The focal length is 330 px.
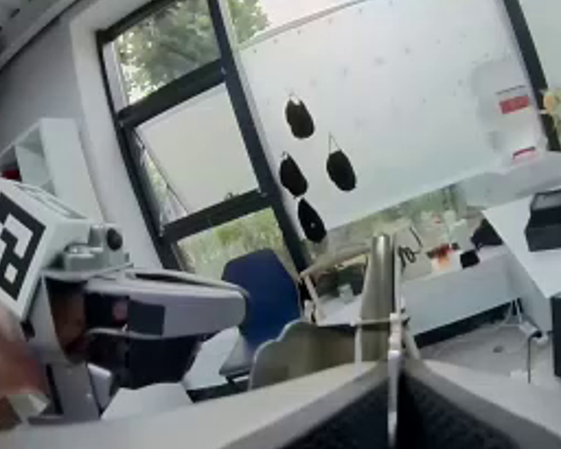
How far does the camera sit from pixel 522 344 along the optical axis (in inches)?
48.83

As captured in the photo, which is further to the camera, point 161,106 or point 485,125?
point 161,106

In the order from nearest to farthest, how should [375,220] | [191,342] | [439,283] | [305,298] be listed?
[191,342]
[439,283]
[305,298]
[375,220]

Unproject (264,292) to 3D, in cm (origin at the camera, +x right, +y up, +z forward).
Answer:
(-9.4, -36.1, 181.1)

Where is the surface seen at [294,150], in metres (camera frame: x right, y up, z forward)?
(0.076, 0.457, 2.035)

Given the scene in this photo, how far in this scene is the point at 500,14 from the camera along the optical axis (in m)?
1.431

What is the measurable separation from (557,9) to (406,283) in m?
2.044

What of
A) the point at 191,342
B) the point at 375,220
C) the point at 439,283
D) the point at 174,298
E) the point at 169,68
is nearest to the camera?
the point at 174,298

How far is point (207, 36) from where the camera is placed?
6.803ft

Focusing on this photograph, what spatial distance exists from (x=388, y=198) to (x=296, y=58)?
41.12 inches

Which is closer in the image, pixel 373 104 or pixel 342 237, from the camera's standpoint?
pixel 373 104

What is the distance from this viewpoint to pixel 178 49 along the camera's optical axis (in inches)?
85.35

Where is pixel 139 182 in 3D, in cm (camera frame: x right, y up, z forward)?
(-99.1, 27.2, 236.1)

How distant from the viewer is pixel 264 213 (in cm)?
221.2

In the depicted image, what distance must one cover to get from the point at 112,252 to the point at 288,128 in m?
1.852

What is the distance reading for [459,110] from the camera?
1.664 m

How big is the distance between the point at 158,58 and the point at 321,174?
4.675ft

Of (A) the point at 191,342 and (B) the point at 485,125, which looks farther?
(B) the point at 485,125

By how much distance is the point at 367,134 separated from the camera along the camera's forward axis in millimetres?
1876

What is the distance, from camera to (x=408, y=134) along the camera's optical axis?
1.795 m

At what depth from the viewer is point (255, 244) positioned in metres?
2.295

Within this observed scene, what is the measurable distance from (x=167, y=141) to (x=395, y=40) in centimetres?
165.5

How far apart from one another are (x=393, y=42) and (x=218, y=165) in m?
1.366
